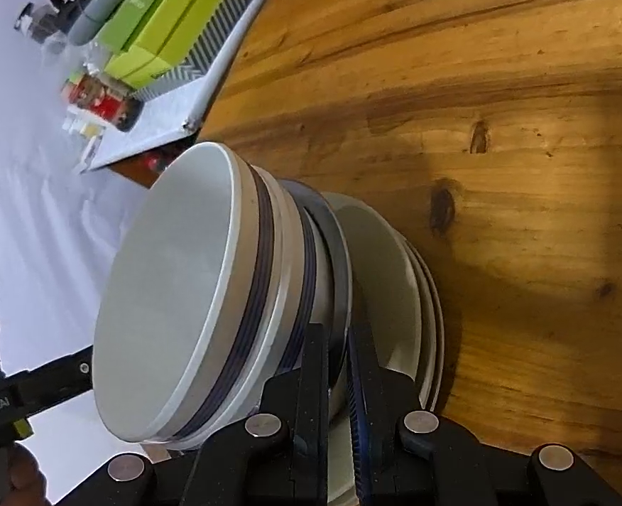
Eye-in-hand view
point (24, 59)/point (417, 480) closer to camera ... Point (417, 480).
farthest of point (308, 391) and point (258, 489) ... Point (308, 391).
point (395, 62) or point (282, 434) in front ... Point (282, 434).
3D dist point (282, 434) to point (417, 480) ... 26 mm.
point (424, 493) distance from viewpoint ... 64 mm.
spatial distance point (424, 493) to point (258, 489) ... 28 mm.
